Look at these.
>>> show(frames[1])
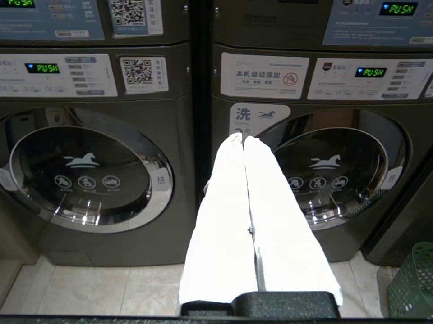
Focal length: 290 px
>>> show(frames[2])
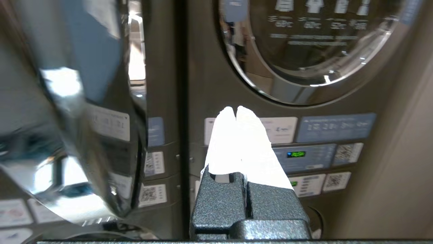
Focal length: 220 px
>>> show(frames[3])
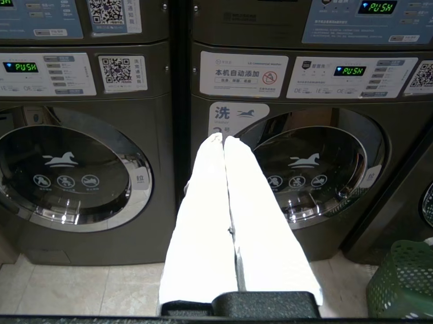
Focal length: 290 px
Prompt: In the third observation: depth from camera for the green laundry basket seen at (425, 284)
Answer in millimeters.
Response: 1240mm.

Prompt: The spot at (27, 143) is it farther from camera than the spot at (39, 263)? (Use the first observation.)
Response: No.

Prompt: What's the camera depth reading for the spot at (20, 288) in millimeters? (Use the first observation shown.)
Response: 1226mm.

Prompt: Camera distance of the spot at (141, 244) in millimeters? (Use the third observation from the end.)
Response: 1165mm.

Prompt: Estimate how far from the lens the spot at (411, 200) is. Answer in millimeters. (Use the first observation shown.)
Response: 1039mm.

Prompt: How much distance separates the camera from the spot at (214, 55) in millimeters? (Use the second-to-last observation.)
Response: 547mm.

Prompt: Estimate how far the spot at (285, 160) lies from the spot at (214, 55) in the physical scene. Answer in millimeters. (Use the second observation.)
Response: 424mm.

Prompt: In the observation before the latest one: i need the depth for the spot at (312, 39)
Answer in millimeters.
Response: 567mm.

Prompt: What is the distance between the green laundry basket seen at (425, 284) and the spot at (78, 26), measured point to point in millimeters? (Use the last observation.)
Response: 1505mm.

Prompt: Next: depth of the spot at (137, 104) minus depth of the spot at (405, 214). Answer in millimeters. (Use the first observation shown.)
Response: -360mm.

